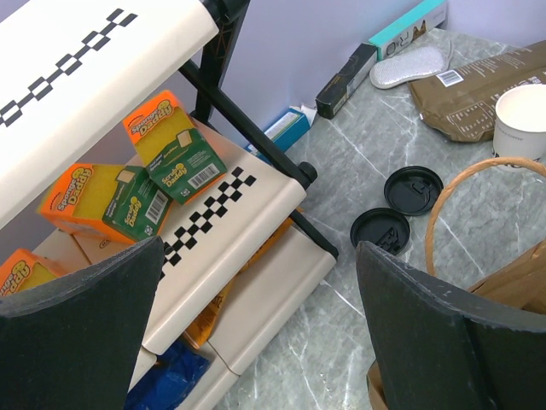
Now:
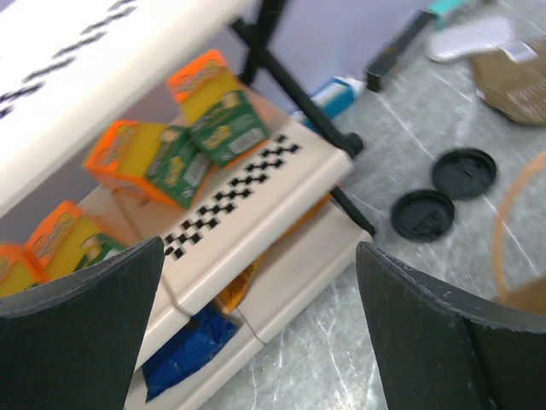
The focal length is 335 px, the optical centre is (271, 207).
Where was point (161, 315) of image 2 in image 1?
hidden
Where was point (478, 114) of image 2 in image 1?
[422, 135]
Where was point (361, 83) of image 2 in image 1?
[315, 111]
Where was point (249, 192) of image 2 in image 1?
[211, 225]
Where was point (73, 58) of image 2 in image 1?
[21, 113]
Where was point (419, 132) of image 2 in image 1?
[371, 155]
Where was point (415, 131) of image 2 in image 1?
[368, 154]
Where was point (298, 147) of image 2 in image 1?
[255, 178]
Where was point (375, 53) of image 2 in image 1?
[325, 83]
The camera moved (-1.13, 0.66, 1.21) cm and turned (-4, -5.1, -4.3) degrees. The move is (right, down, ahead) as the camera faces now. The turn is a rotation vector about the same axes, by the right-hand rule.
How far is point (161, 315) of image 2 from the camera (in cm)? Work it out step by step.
In image 1: hidden, so can't triangulate
Depth by eye ~ 33.0 cm
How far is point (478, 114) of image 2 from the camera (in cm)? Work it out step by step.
In image 1: (422, 135)
Lens distortion: small
With the camera's turn undone = (422, 135) rotated by (4, 5.1, 4.3) degrees = (469, 120)
Shift in x = 469 - 478 = -9 px, too small to triangulate
Depth by eye ~ 56.8 cm
